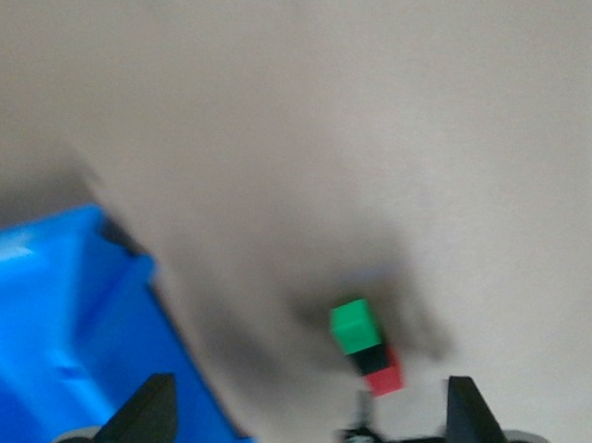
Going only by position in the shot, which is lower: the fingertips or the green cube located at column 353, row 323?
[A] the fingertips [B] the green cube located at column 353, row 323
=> A
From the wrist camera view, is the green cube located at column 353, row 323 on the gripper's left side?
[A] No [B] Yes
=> A
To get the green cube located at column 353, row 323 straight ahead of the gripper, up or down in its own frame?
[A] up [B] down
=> B
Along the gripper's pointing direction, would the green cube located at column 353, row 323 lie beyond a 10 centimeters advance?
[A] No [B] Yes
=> B
